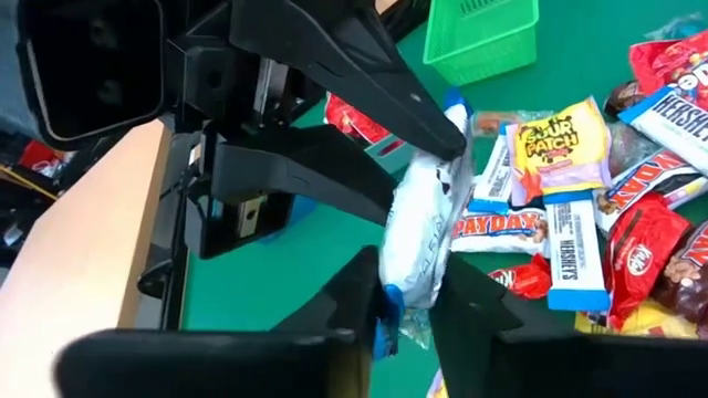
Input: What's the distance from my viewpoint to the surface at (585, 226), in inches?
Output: 9.7 inches
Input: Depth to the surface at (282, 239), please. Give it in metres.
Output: 0.457 metres
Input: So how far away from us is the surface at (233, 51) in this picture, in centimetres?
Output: 13.2 centimetres
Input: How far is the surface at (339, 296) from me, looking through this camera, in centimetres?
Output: 7.2 centimetres
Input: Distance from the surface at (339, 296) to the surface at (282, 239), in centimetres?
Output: 39.6 centimetres
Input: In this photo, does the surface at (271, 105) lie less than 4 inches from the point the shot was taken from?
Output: no
